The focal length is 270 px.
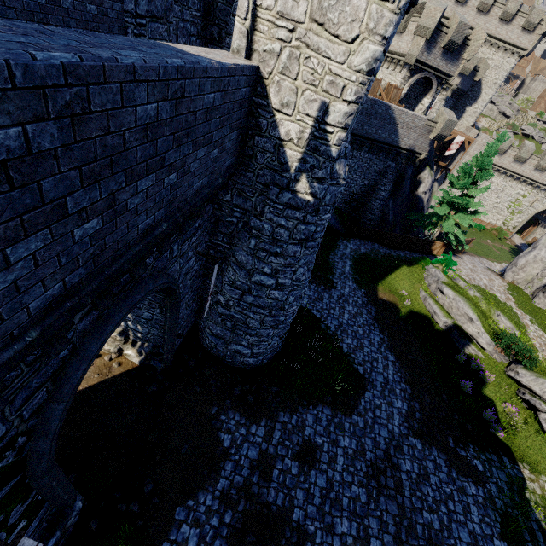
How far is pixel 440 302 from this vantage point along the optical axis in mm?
19953

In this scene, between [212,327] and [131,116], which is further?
[212,327]

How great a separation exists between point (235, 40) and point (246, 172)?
125 inches

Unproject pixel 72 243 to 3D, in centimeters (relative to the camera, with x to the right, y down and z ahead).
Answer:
(-231, -34, 315)

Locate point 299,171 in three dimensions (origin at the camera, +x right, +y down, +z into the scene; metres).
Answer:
(0.77, -3.02, 8.09)

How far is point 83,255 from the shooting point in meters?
3.39

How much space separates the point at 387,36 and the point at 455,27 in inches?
961

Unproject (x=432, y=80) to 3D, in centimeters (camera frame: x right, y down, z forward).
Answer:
(1462, -1758, 2495)

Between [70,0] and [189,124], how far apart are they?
414 centimetres

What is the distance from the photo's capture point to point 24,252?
2596 millimetres

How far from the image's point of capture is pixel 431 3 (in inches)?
827

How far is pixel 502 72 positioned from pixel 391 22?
1851 inches

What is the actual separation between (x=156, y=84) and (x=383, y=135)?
2371cm

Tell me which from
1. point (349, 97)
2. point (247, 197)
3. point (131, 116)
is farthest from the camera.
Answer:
point (247, 197)

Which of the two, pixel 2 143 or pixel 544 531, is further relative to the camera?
pixel 544 531

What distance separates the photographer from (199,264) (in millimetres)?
10492

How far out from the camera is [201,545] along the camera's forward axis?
321 inches

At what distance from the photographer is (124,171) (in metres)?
3.52

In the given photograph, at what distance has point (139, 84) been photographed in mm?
3168

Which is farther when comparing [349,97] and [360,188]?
[360,188]

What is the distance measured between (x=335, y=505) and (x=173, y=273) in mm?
10068

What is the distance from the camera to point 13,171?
7.26 ft

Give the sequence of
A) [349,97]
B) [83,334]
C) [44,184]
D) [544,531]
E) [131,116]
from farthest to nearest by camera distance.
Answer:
[544,531] > [349,97] > [83,334] > [131,116] > [44,184]
